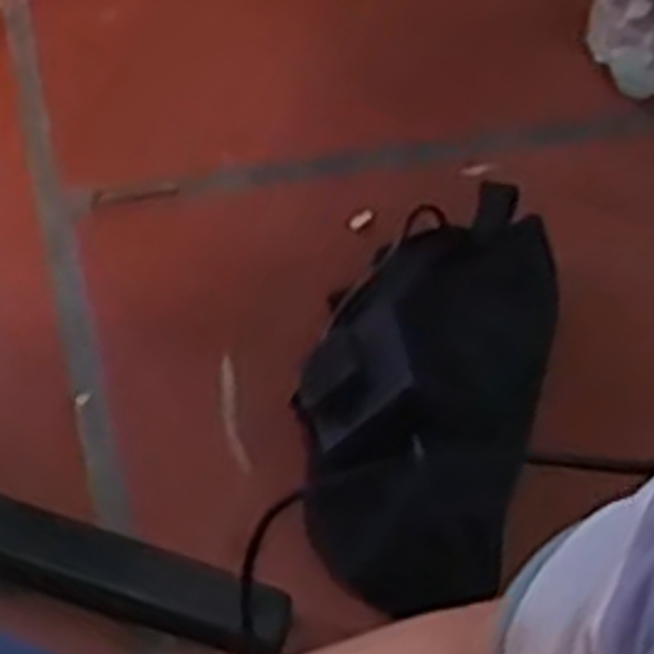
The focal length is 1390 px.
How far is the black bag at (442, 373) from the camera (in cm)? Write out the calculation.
Endpoints: (486, 184), (387, 618)
Real span ≈ 25.9 cm
Span in pixels = sqrt((486 - 387)^2 + (618 - 184)^2) = 445 px
Distance = focal length * real span / span in pixels = 1390 * 25.9 / 445 = 80.9 cm
